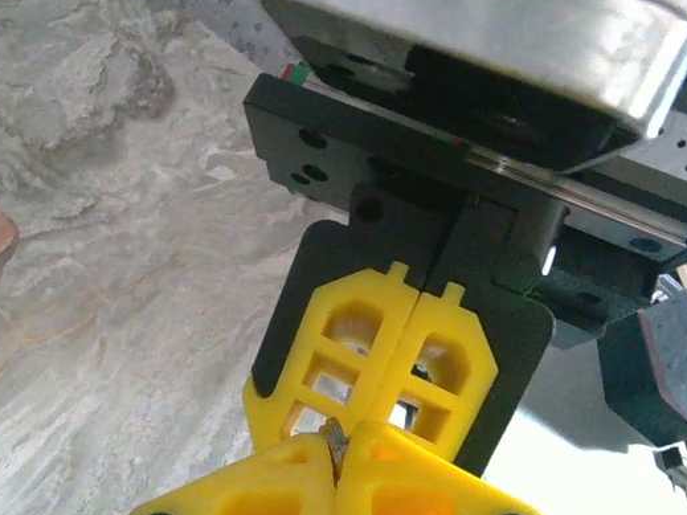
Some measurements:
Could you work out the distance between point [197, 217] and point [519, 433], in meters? Roughly 0.423 m in a straight line.
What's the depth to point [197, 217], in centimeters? That's 47.7 cm.
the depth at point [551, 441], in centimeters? Somewhere near 61.6 cm.
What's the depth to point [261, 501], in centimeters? The depth is 7.1 cm.
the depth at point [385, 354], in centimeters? That's 10.3 cm.
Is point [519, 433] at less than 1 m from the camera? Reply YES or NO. YES.
